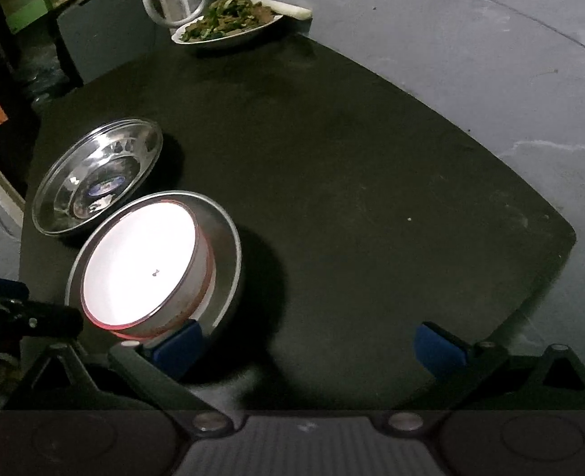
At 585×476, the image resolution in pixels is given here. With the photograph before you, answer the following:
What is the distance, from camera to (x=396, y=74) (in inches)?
13.94

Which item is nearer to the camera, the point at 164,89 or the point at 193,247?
the point at 193,247

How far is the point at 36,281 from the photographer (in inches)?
10.42

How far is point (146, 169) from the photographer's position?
274 mm

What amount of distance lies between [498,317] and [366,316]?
0.307 feet

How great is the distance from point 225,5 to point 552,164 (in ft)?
1.678

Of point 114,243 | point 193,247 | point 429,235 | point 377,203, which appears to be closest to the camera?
point 193,247

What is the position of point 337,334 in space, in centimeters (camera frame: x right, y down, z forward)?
(2.8, 6.1, 20.5)

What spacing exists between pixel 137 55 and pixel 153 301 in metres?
1.226

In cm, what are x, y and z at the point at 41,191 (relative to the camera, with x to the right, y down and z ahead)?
(-28.5, -5.3, 29.8)

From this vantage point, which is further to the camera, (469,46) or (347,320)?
(469,46)

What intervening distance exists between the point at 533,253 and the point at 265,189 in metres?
0.230

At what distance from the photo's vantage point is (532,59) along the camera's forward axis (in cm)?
18.8

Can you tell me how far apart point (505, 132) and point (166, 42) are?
3.969ft

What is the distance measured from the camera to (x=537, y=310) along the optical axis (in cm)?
30.0

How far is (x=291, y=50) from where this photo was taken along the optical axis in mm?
450

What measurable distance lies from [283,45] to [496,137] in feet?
1.156

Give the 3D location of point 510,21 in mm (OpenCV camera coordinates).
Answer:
(174, -177, 185)

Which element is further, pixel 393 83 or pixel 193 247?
pixel 393 83

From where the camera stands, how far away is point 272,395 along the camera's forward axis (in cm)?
18.8

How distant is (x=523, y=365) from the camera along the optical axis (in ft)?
0.230

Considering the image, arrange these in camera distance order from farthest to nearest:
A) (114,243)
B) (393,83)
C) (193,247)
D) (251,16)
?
1. (251,16)
2. (393,83)
3. (114,243)
4. (193,247)

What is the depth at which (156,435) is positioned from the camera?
0.048m
